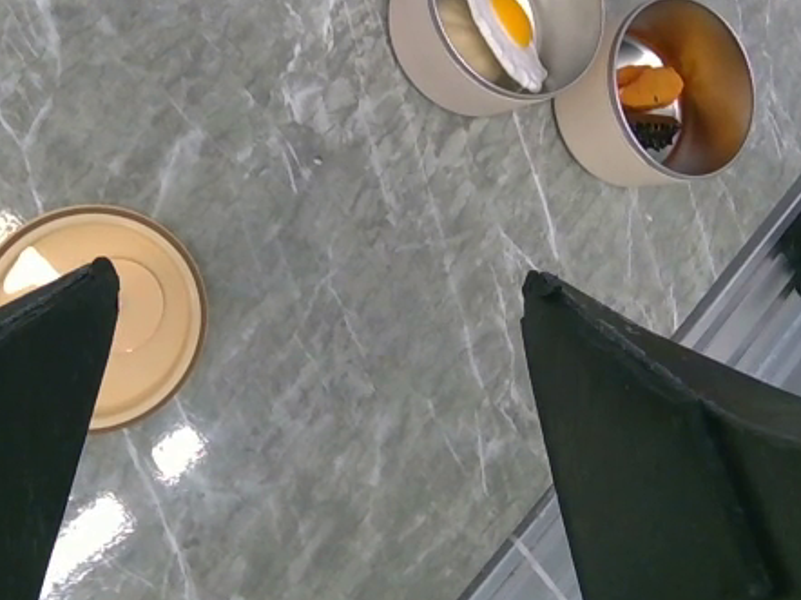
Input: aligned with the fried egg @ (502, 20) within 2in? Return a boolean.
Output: false
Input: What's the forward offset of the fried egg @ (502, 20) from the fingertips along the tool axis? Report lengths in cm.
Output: 25.3
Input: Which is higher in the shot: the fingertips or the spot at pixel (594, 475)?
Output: the fingertips
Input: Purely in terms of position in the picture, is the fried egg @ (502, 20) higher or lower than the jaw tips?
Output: higher
